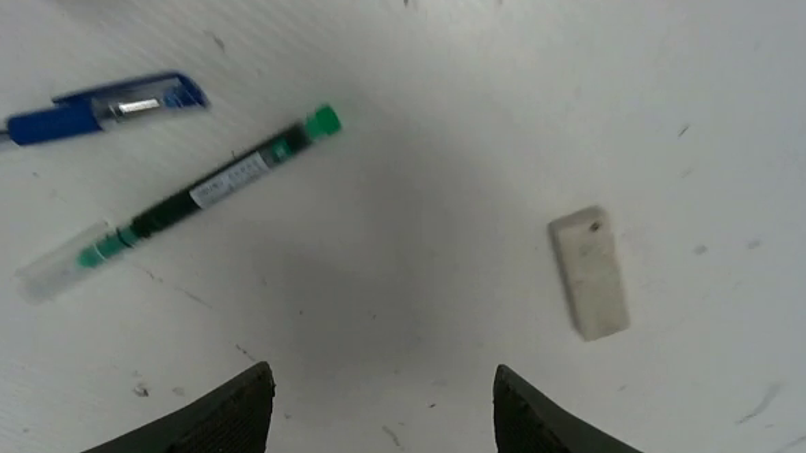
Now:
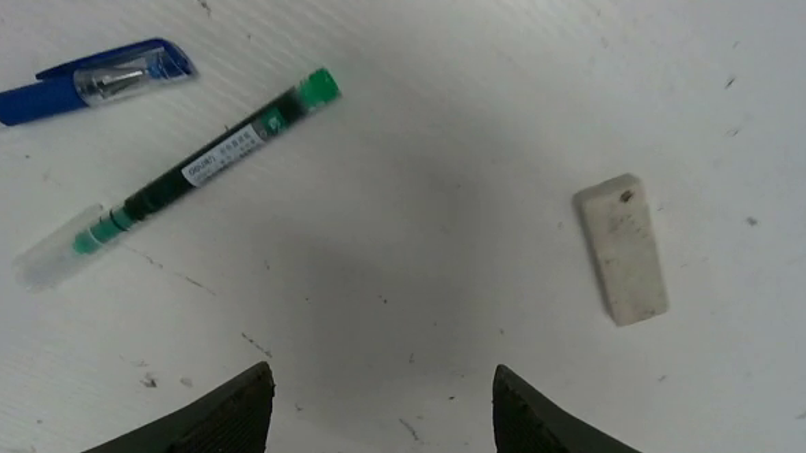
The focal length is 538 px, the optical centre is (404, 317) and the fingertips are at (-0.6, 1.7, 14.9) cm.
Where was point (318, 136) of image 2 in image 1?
[319, 164]
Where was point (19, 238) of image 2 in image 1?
[22, 252]
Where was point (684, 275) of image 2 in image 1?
[643, 296]
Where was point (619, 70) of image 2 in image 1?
[590, 115]
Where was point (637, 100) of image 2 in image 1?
[605, 142]
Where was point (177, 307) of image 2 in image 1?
[174, 319]
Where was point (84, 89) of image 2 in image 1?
[100, 115]
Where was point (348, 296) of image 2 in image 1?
[338, 310]
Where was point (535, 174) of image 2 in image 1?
[515, 204]
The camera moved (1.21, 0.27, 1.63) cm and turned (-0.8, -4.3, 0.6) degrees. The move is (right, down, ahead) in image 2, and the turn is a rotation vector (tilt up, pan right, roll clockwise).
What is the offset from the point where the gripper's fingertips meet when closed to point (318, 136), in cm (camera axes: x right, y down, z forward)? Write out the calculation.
Same point in image 1: (319, 164)
Lens distortion: small
With the camera's turn undone = (319, 164) rotated by (0.8, 4.3, -0.6) degrees = (358, 158)
Parallax in x = 358 - 318 = 40 px
Pixels from centre = 358 - 404 = -46 px
Depth = (focal length * move right - pixels from centre * move ahead) / parallax = (538 * 1.21 - (-46) * 1.63) / 40 = (650.98 - (-74.98)) / 40 = 725.96 / 40 = 18.1 cm
Right of the camera = (x - centre x) * depth / focal length = (318 - 404) * 18.1 / 538 = -2.9 cm
Down from the camera = (y - centre y) * depth / focal length = (136 - 317) * 18.1 / 538 = -6.1 cm
From the fingertips = (right, down, depth) - fingertips = (-2.9, -6.1, 18.1) - (-0.6, 1.7, 14.9) = (-2.3, -7.8, 3.2) cm
Between the fingers? no
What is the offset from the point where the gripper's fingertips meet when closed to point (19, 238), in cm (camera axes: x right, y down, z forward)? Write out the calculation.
Same point in image 1: (22, 252)
Lens distortion: small
With the camera's turn undone = (22, 252) rotated by (0.8, 4.3, -0.6) degrees = (79, 251)
Parallax in x = 79 - 19 = 60 px
Pixels from centre = 79 - 404 = -325 px
Depth = (focal length * move right - pixels from centre * move ahead) / parallax = (538 * 1.21 - (-325) * 1.63) / 60 = (650.98 - (-529.75)) / 60 = 1180.73 / 60 = 19.7 cm
Right of the camera ≈ -14.3 cm
Down from the camera ≈ -2.9 cm
From the fingertips = (right, down, depth) - fingertips = (-14.3, -2.9, 19.7) - (-0.6, 1.7, 14.9) = (-13.7, -4.6, 4.8) cm
Between the fingers? no
